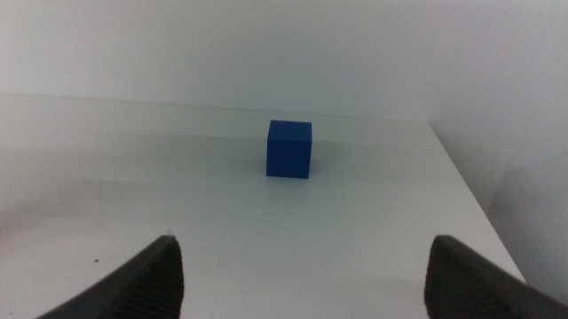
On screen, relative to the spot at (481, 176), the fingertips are lower.
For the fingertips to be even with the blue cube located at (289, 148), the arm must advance 13.1 in.
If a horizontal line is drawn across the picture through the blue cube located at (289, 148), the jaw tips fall below it.
